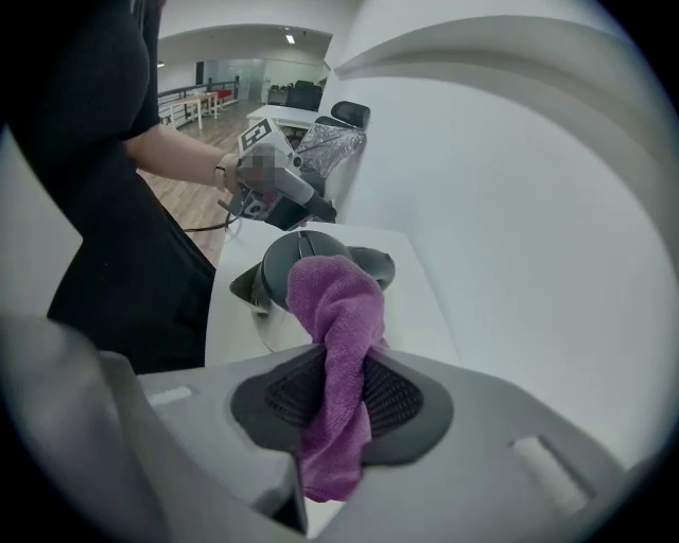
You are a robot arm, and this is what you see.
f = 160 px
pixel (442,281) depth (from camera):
17.4 in
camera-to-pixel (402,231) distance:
24.1 in
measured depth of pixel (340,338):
3.7 in
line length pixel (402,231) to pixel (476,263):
12.7 in
